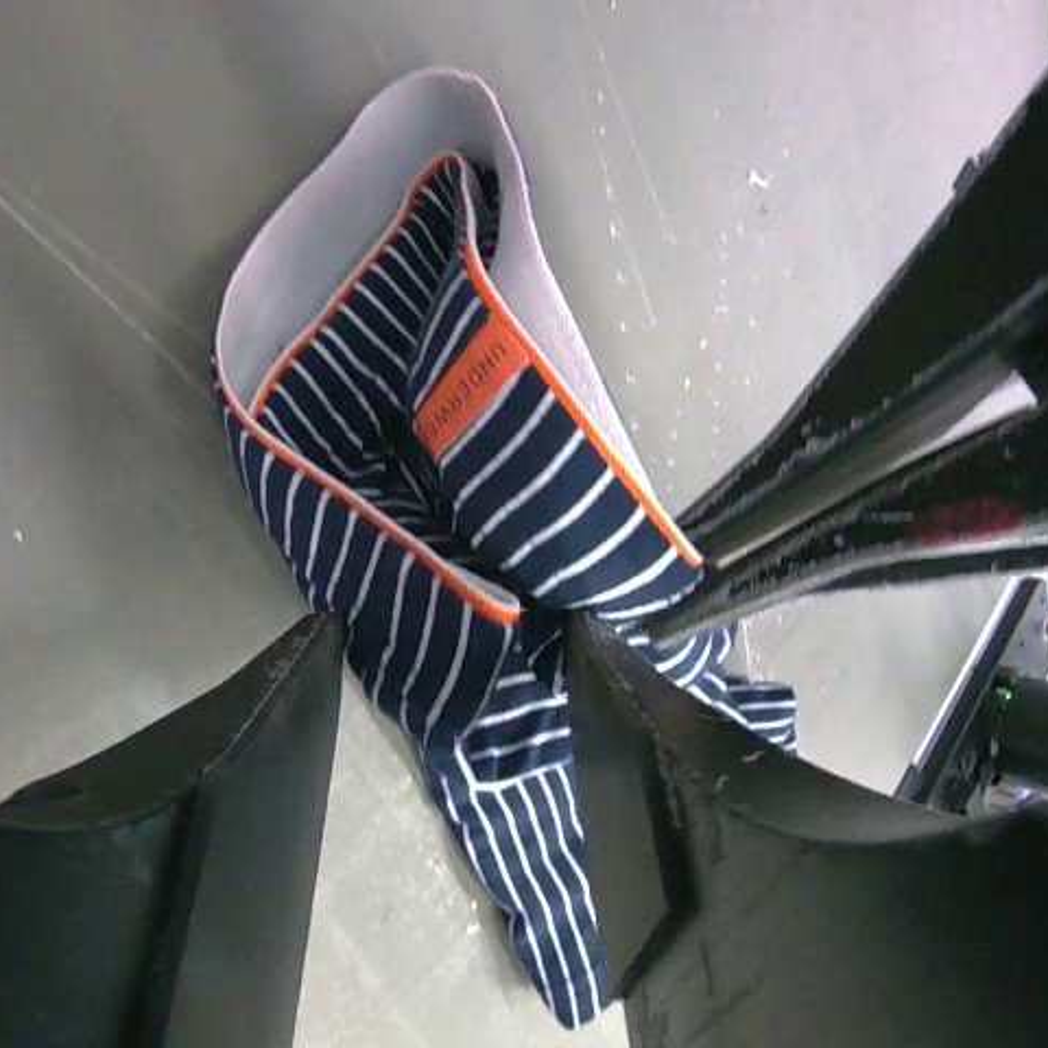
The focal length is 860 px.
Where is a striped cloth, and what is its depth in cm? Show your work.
Position in the image: (444, 501)
Edges: (356, 676), (656, 507)
Apparent span = √((656 - 356)² + (676 - 507)²) = 344 px
Physical span ≈ 5.8 cm
Distance from the camera = focal length × physical span / apparent span = 860 × 5.8 / 344 = 14.5 cm
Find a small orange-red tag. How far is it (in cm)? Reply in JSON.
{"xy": [492, 359], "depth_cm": 13.1}
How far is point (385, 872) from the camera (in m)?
0.22
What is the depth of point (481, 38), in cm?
21.4
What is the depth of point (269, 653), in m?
0.12
